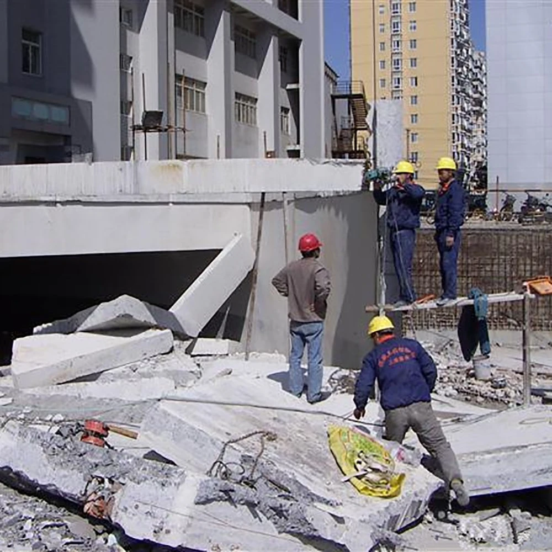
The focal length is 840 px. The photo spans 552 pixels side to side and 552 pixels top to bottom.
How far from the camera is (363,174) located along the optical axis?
35.6 ft

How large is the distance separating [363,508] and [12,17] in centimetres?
2117

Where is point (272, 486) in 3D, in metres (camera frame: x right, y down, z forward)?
(-0.02, 1.31, 5.28)

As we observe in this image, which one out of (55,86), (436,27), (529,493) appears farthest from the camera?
(436,27)

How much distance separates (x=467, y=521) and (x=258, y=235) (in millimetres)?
6163

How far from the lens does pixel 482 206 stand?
129ft

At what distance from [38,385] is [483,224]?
22298 millimetres

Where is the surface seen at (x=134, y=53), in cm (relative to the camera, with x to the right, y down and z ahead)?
(-479, -755, 2867)

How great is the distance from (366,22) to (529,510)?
6771cm

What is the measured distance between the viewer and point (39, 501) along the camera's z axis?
5922mm

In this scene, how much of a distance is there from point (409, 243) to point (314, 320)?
1.95 meters

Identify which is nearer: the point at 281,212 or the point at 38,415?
the point at 38,415

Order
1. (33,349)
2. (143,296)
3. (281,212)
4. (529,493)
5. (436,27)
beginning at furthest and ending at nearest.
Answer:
1. (436,27)
2. (143,296)
3. (281,212)
4. (33,349)
5. (529,493)

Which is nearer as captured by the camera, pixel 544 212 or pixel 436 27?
pixel 544 212

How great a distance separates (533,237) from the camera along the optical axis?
81.7ft

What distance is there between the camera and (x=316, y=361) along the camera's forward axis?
7.66m

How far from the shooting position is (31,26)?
23.8 metres

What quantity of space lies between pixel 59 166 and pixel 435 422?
6.96 metres

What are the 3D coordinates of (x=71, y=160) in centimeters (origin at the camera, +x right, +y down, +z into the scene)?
(-609, -344, 2512)

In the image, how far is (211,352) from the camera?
10398 millimetres

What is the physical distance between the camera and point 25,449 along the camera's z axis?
592 centimetres

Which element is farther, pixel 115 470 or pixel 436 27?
pixel 436 27

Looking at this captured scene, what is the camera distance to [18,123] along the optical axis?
22844mm
